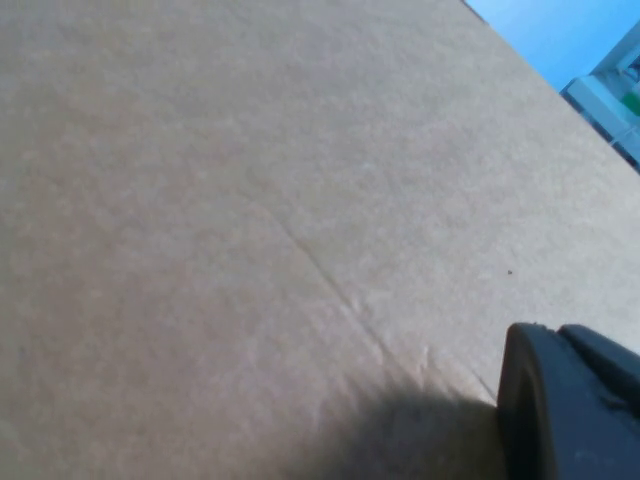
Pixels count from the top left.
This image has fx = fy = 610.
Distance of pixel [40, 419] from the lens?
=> 8.8 cm
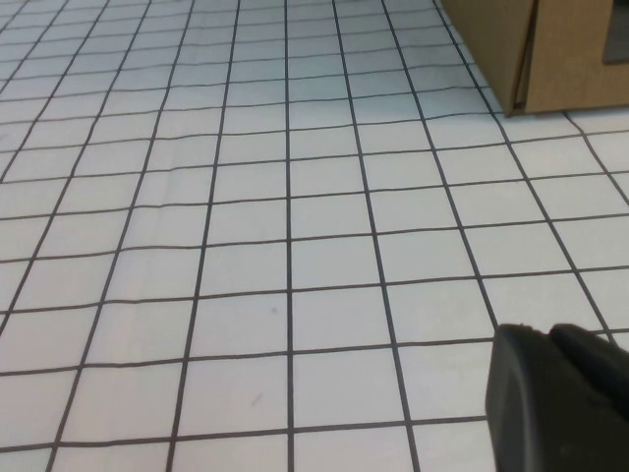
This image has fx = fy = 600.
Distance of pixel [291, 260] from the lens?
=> 31.9 cm
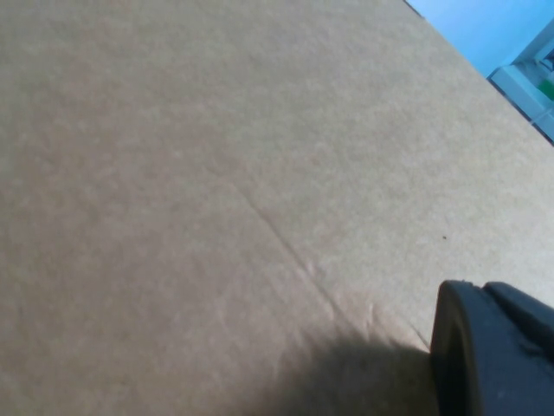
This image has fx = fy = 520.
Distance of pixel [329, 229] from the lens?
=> 13.5 cm
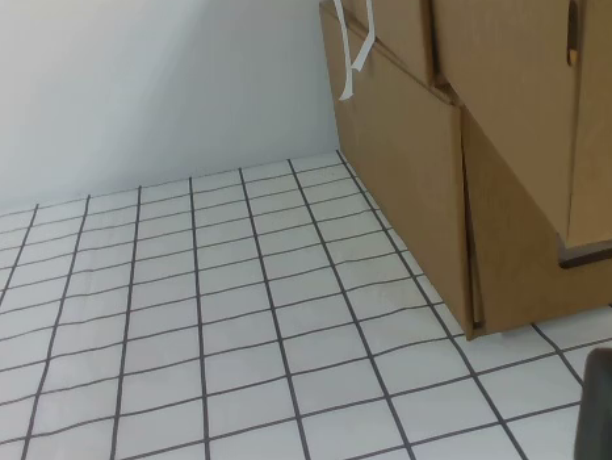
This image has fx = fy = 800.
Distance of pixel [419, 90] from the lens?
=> 42.3 cm
